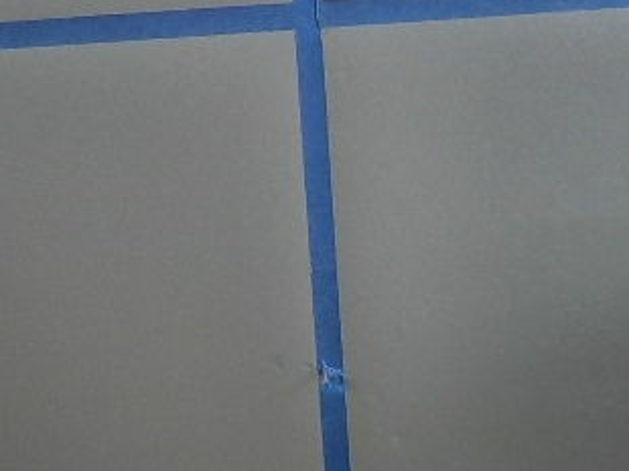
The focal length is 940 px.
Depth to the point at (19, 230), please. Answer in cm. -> 34.8
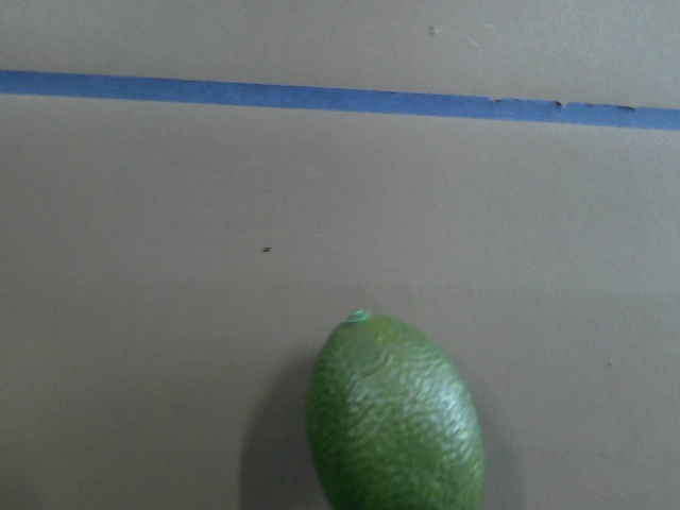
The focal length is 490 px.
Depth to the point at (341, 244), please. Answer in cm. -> 21.9
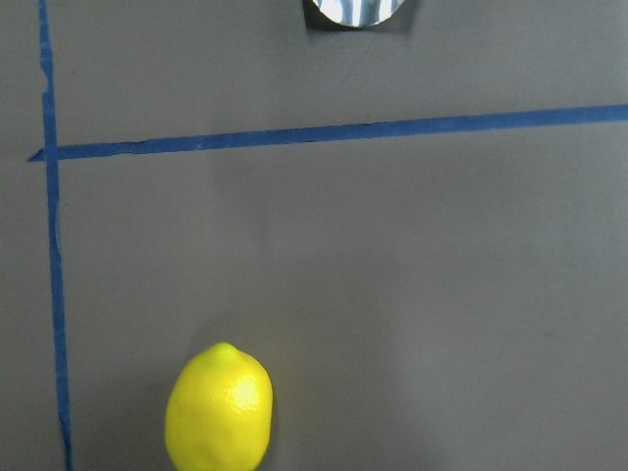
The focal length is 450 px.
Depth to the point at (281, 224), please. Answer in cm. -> 31.3
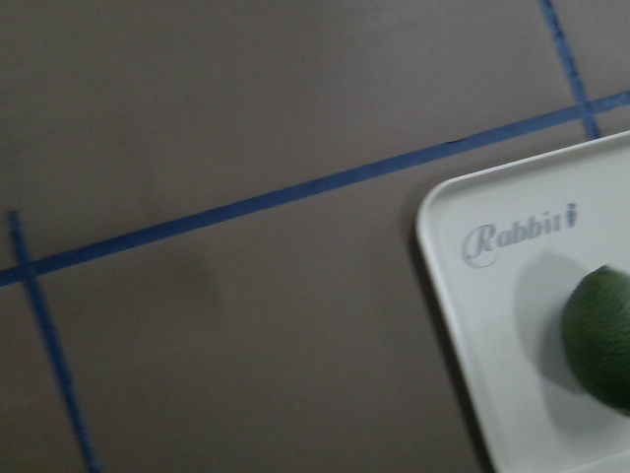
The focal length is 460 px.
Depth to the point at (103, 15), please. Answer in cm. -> 31.1
